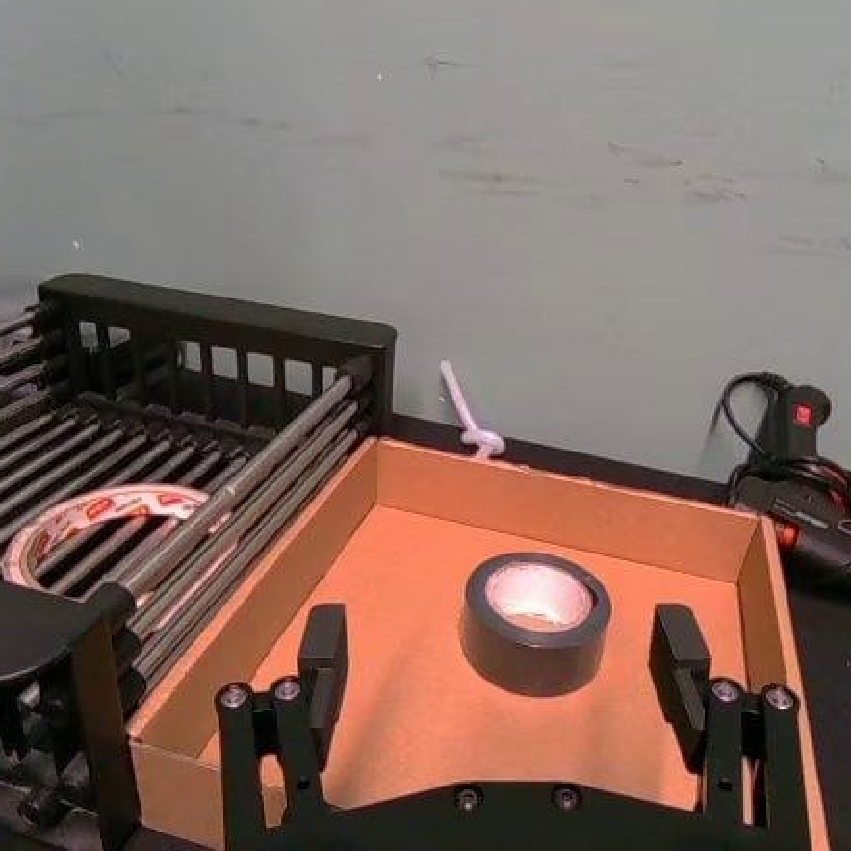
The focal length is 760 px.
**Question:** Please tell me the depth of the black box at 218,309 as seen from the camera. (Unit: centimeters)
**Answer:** About 41.3 cm.

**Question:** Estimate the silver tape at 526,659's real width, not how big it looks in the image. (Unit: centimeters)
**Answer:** Close to 5.4 cm.

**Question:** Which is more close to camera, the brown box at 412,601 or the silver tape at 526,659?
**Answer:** Looks like the silver tape.

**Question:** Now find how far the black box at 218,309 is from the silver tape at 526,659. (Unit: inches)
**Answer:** Roughly 9.9 in.

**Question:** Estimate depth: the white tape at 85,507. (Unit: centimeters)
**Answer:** Close to 34.5 cm.

